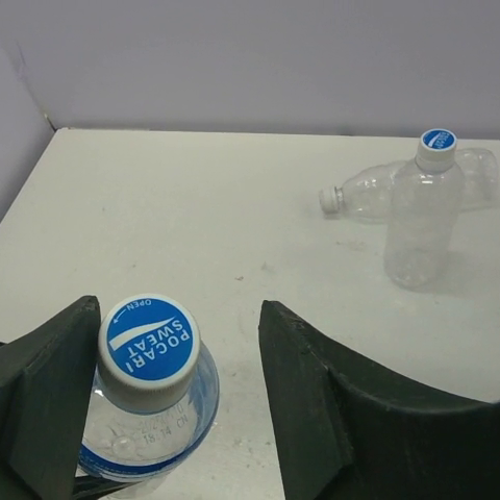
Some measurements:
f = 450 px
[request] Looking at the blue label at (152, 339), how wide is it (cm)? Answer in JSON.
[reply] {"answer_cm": 2.4}
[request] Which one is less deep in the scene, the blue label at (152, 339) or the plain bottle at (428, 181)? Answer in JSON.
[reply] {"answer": "blue label"}
